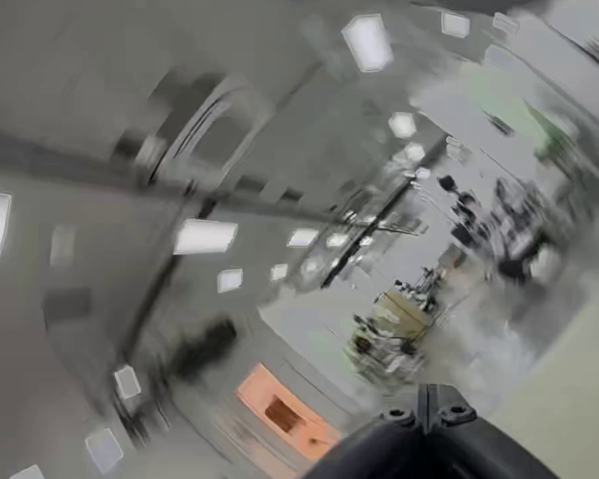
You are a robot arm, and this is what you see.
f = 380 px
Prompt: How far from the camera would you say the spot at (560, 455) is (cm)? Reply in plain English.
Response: In camera coordinates, the spot at (560, 455) has a depth of 57.7 centimetres.

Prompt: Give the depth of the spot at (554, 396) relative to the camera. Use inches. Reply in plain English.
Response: The spot at (554, 396) sits 30.3 inches from the camera.

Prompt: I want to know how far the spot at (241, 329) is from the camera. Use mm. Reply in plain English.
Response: The estimated depth of the spot at (241, 329) from the camera is 7873 millimetres.

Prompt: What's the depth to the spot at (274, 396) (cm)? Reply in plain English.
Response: The distance from the camera to the spot at (274, 396) is 741.4 centimetres.

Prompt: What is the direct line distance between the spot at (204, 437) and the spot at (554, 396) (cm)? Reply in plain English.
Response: The distance from the spot at (204, 437) to the spot at (554, 396) is 788.6 centimetres.

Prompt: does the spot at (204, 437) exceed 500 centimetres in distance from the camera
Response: yep

